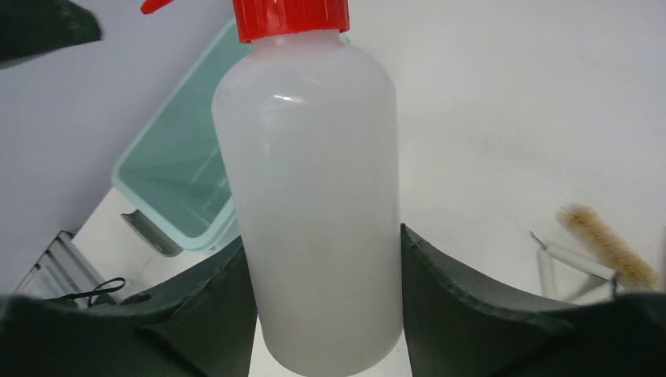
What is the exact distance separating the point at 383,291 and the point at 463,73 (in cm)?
43.9

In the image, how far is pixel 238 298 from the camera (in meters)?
0.099

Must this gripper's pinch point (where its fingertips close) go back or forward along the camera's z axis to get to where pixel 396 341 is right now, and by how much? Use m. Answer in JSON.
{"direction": "back", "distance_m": 0.024}

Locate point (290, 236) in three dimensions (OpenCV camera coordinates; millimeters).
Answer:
(-12, 13, 98)

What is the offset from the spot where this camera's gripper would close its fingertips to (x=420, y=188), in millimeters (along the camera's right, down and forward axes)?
(110, -22, 273)

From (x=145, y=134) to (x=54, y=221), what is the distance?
388mm

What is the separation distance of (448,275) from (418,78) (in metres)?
0.456

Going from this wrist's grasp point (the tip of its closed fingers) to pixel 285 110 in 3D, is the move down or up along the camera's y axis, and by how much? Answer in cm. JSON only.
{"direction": "up", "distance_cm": 3.8}

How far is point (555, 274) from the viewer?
33.3 cm

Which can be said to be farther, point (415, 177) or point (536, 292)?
point (415, 177)

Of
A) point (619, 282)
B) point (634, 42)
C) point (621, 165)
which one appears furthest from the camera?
point (634, 42)

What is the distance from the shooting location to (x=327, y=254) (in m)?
0.100

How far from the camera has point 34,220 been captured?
62.1cm

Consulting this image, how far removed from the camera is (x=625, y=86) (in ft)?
1.257

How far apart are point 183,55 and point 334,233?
2.431 ft

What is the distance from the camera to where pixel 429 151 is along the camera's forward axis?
17.31 inches

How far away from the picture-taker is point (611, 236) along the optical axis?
323 millimetres

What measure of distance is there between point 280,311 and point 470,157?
366 mm

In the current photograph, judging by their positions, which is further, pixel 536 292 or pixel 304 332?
pixel 536 292

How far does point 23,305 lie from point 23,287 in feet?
2.730

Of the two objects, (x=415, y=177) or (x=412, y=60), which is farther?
(x=412, y=60)

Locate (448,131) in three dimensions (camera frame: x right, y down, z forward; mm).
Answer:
(150, -78, 441)

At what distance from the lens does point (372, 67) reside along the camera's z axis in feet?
0.308

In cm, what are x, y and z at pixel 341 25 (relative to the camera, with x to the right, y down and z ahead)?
(0.2, -4.6, 9.3)

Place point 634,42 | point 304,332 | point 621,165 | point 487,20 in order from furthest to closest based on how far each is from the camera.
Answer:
point 487,20
point 634,42
point 621,165
point 304,332

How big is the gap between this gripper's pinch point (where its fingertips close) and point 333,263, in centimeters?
4.8

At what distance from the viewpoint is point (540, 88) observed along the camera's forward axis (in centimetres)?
41.9
